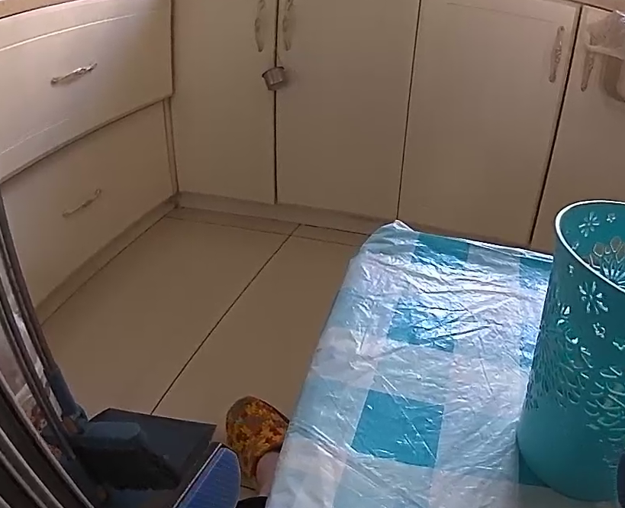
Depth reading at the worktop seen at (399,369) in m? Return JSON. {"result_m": 0.340}
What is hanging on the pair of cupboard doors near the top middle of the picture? It looks like a small metal padlock.
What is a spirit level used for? It is used to check whether a surface is perfectly horizontal or vertical.
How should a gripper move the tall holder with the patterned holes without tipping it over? Grip it firmly by the rim or sides and keep it upright as you lift it.
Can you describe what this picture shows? It shows a room with cream cupboards and drawers, a pale tiled floor, a table covered in a shiny blue and white checked cloth with a teal container on it, and someone's patterned shoe below.
